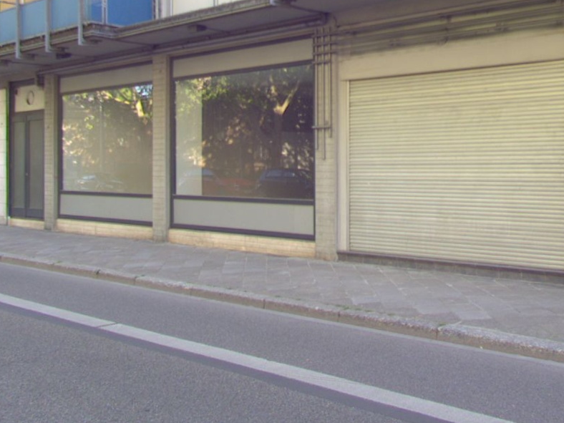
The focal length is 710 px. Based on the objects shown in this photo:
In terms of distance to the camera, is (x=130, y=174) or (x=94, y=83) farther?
(x=130, y=174)

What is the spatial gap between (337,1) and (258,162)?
11.2m

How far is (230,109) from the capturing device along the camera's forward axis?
19.6 meters

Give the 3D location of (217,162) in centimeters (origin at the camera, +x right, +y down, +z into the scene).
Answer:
(-172, -130, 1932)

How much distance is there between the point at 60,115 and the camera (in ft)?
51.9

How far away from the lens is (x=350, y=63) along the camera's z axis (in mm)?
10207

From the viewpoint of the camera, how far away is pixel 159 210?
13.3m

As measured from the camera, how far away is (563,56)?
8115mm

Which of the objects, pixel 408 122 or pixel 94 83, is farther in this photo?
pixel 94 83

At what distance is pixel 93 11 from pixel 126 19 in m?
0.69

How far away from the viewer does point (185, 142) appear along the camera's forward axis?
13.4 meters

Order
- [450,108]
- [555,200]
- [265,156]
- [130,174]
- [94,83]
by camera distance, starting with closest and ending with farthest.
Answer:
1. [555,200]
2. [450,108]
3. [94,83]
4. [130,174]
5. [265,156]

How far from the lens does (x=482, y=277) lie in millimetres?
8924

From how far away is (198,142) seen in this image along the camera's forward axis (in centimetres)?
1360

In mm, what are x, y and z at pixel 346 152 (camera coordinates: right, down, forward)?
(945, -832, 10329)

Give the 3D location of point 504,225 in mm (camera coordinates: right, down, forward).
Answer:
(2746, 163, 8783)

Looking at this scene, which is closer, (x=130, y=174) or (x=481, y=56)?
(x=481, y=56)

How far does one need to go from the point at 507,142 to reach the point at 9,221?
1289cm

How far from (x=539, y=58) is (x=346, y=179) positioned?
10.7 ft

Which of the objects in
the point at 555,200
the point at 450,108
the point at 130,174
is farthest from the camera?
the point at 130,174

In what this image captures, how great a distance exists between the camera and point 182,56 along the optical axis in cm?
1272

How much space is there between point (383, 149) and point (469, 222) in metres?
1.61

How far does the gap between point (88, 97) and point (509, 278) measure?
10.7 m
